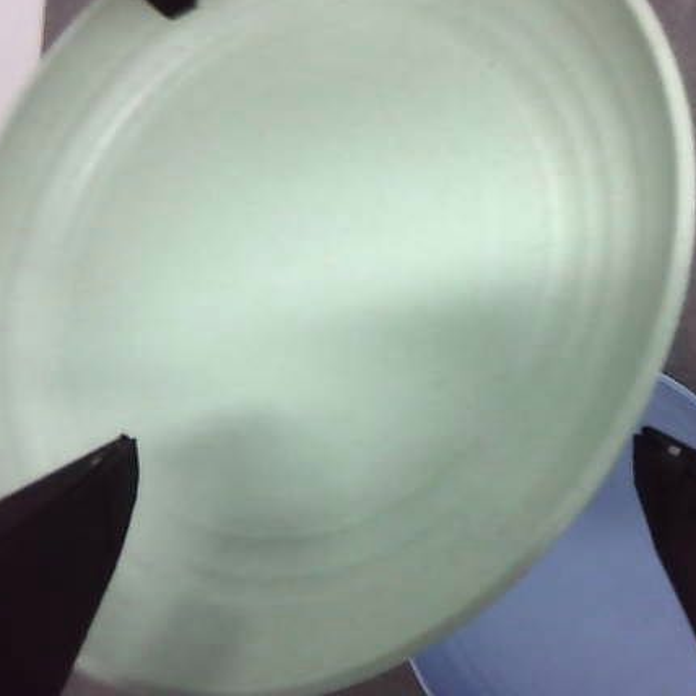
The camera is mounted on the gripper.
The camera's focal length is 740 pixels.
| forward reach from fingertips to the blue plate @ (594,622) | 16.1 centimeters |
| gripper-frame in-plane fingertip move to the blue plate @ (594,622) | right by 9.7 centimeters and down by 19.0 centimeters |
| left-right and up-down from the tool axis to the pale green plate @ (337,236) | left by 1.2 centimeters and up by 2.5 centimeters |
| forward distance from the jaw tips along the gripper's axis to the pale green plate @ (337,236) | 6.1 centimeters |
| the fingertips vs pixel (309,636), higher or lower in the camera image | higher |
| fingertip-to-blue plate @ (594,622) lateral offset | right by 9.7 centimeters |
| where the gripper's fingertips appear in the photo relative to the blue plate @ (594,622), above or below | above |
